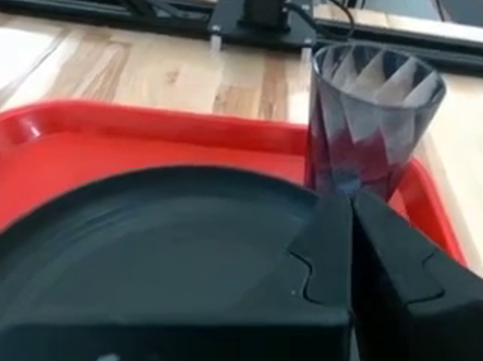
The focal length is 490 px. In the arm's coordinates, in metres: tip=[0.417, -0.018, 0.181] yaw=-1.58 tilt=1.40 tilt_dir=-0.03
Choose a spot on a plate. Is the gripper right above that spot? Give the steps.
Plate: pixel (111, 276)
Where the gripper would land: below the picture
Error right in the picture ≈ -0.095 m
Error up in the picture ≈ 0.118 m
Picture right, in the arm's axes = (cos(yaw), sin(yaw)) = (cos(-1.58), sin(-1.58)) = (-0.009, -1.000)
Picture up, in the arm's axes = (-sin(yaw), cos(yaw)) = (1.000, -0.009)
Move = error right * picture right + error up * picture up = -0.095 * (-0.009, -1.000) + 0.118 * (1.000, -0.009) = (0.119, 0.094) m
Target = tip + move = (0.417, -0.018) + (0.119, 0.094) = (0.536, 0.076) m
Distance to move = sqrt(0.119^2 + 0.094^2) = 0.152 m
Lined up (within 0.02 m)? 0.152 >= 0.02, so no
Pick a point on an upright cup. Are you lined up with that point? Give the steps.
Upright cup: pixel (372, 117)
Where the gripper would land: below the picture
Error right in the picture ≈ 0.050 m
Error up in the picture ≈ 0.187 m
Picture right, in the arm's axes = (cos(yaw), sin(yaw)) = (cos(-1.58), sin(-1.58)) = (-0.009, -1.000)
Picture up, in the arm's axes = (-sin(yaw), cos(yaw)) = (1.000, -0.009)
Move = error right * picture right + error up * picture up = 0.050 * (-0.009, -1.000) + 0.187 * (1.000, -0.009) = (0.187, -0.052) m
Target = tip + move = (0.417, -0.018) + (0.187, -0.052) = (0.604, -0.070) m
Distance to move = sqrt(0.187^2 + (-0.052)^2) = 0.194 m
Lined up (within 0.02 m)? 0.194 >= 0.02, so no
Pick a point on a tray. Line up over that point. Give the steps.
Tray: pixel (36, 134)
Where the gripper would land: below the picture
Error right in the picture ≈ -0.196 m
Error up in the picture ≈ 0.249 m
Picture right, in the arm's axes = (cos(yaw), sin(yaw)) = (cos(-1.58), sin(-1.58)) = (-0.009, -1.000)
Picture up, in the arm's axes = (-sin(yaw), cos(yaw)) = (1.000, -0.009)
Move = error right * picture right + error up * picture up = -0.196 * (-0.009, -1.000) + 0.249 * (1.000, -0.009) = (0.251, 0.194) m
Target = tip + move = (0.417, -0.018) + (0.251, 0.194) = (0.668, 0.176) m
Distance to move = sqrt(0.251^2 + 0.194^2) = 0.317 m
Lined up before the move (within 0.02 m)? 0.317 >= 0.02, so no
